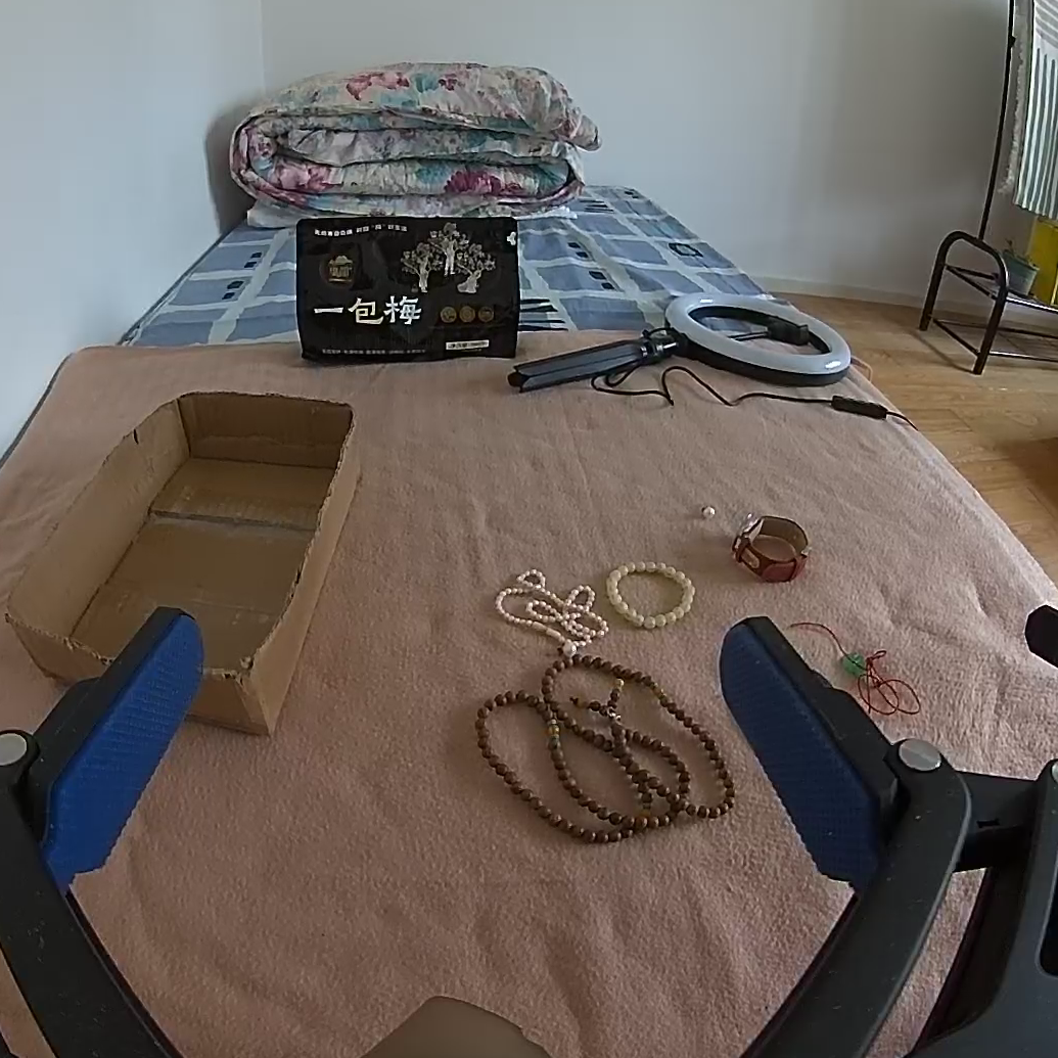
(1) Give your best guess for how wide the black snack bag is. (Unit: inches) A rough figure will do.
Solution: Roughly 6 inches
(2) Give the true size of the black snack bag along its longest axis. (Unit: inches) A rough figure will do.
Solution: Roughly 9 inches
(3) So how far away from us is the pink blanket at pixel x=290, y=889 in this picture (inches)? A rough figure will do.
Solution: Roughly 9 inches
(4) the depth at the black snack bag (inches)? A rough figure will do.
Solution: Roughly 26 inches
